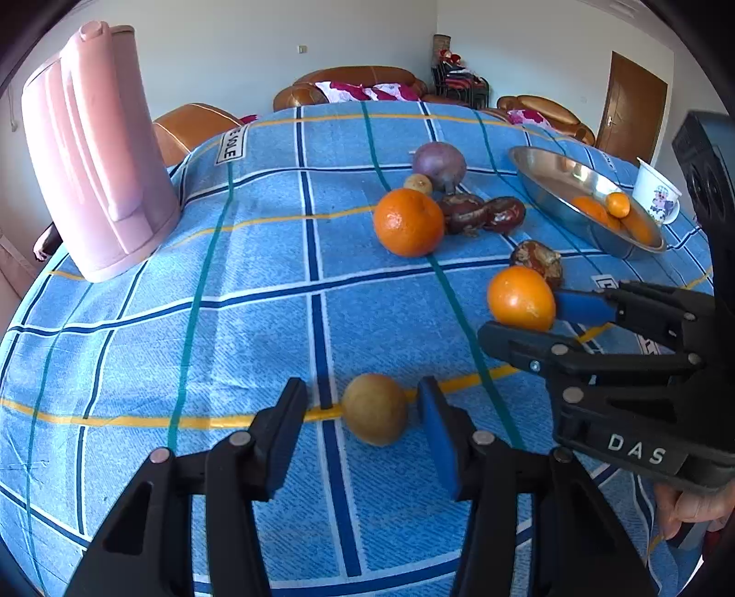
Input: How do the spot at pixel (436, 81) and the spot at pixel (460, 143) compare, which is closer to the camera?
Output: the spot at pixel (460, 143)
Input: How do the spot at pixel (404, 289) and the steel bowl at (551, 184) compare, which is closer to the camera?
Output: the spot at pixel (404, 289)
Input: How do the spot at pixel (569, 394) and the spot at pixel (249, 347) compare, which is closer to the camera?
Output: the spot at pixel (569, 394)
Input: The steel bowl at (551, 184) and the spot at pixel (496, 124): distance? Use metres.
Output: about 0.111 m
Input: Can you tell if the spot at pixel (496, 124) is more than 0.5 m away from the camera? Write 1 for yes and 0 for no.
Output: 0
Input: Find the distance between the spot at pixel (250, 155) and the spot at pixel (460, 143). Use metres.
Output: about 0.246 m
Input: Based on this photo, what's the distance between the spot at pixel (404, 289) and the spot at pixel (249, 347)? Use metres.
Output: about 0.094 m
